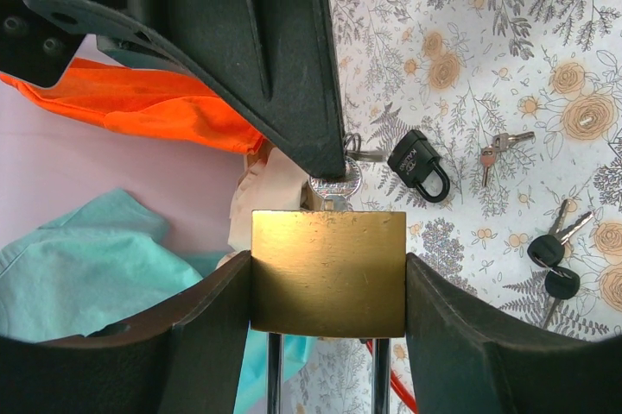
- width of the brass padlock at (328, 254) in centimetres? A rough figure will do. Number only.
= 5
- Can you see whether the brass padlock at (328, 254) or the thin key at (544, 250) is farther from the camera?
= thin key
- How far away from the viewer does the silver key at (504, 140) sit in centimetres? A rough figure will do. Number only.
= 37
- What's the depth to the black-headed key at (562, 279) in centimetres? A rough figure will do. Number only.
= 33
